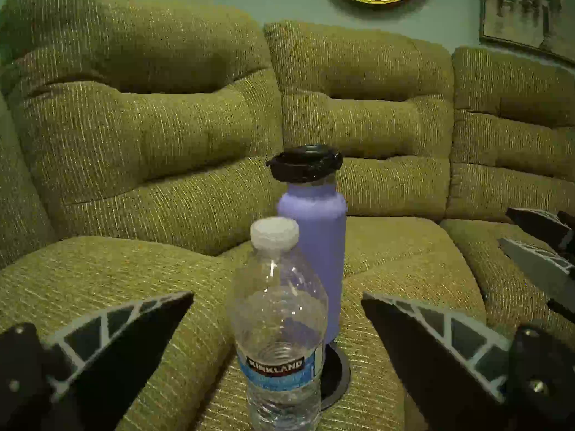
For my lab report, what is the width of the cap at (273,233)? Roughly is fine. In reality, the cap at (273,233) is 3 centimeters wide.
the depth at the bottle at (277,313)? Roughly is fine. The scene depth at the bottle at (277,313) is 15 centimeters.
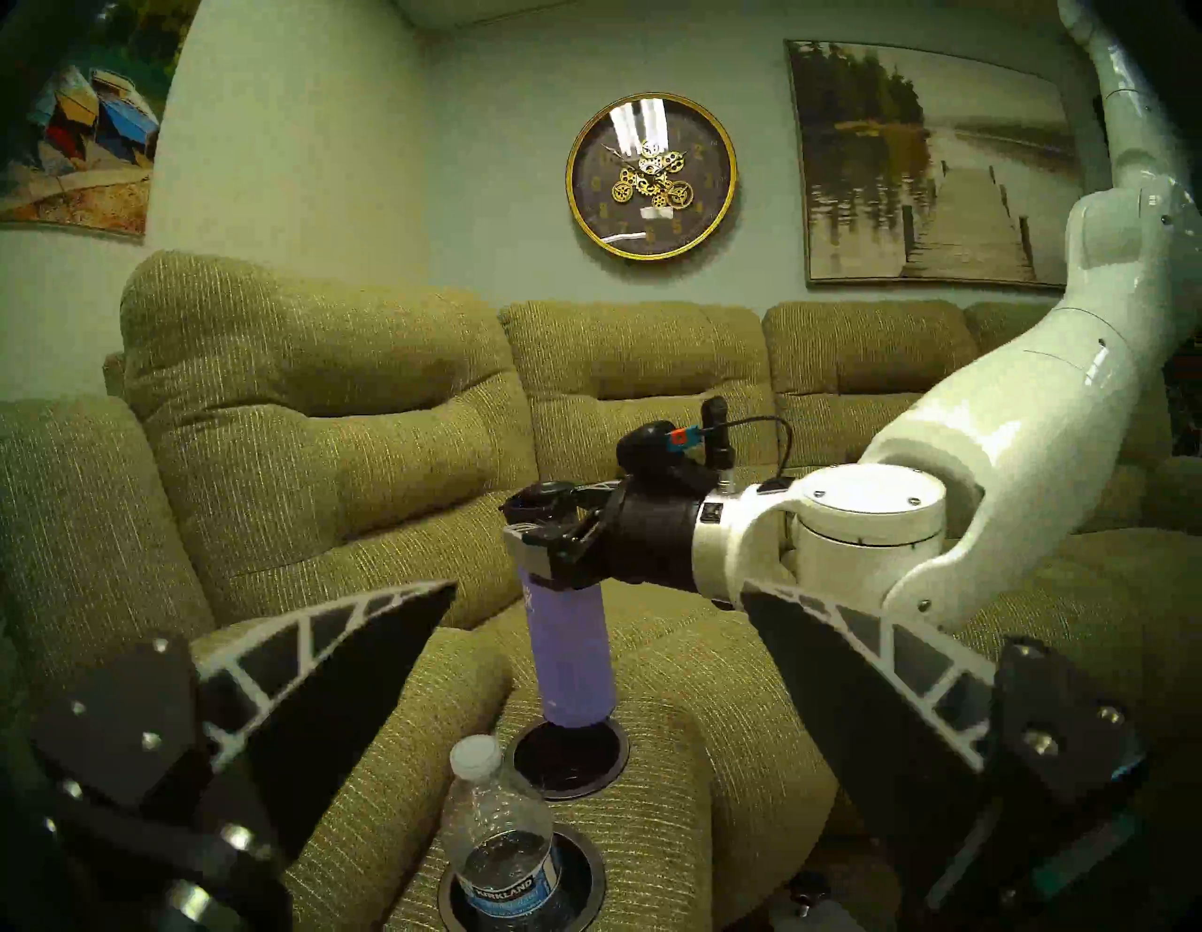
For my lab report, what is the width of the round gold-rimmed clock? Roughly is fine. In reality, the round gold-rimmed clock is 60 centimeters wide.
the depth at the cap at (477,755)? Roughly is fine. The scene depth at the cap at (477,755) is 24 centimeters.
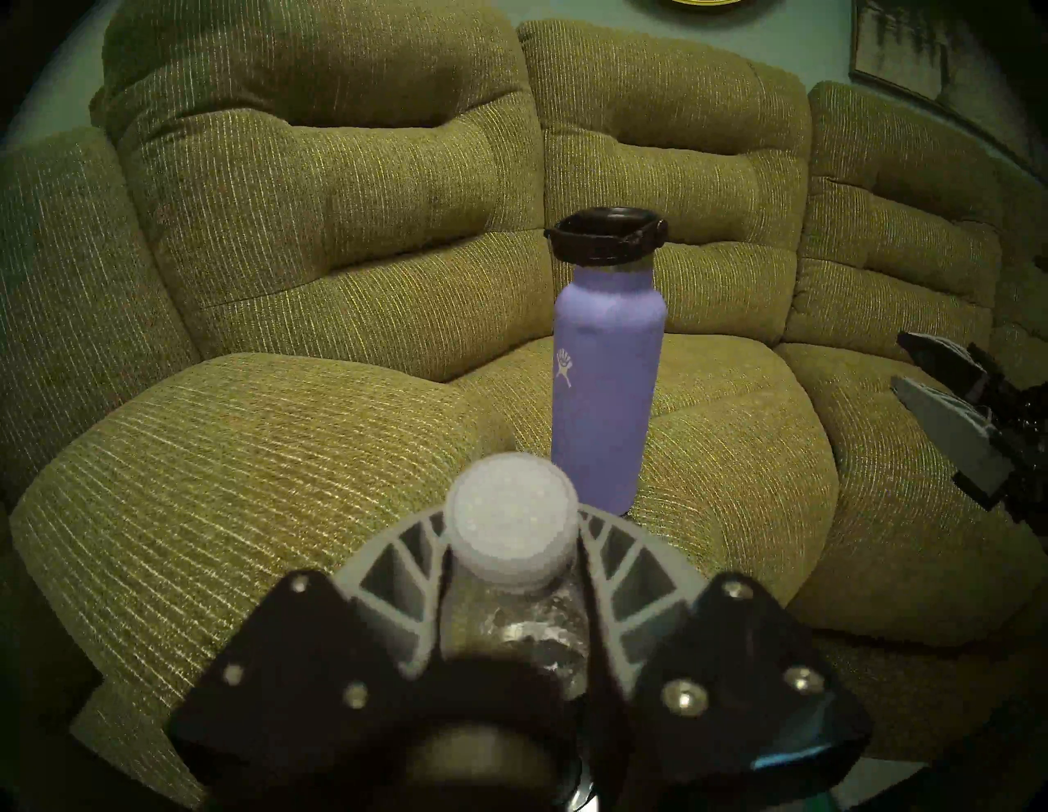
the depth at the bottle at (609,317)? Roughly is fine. The scene depth at the bottle at (609,317) is 23 centimeters.
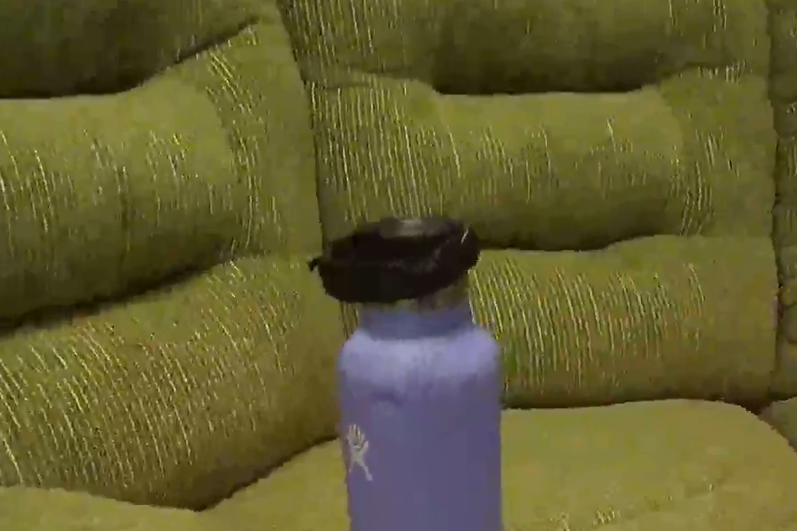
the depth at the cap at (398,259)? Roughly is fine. The scene depth at the cap at (398,259) is 33 centimeters.
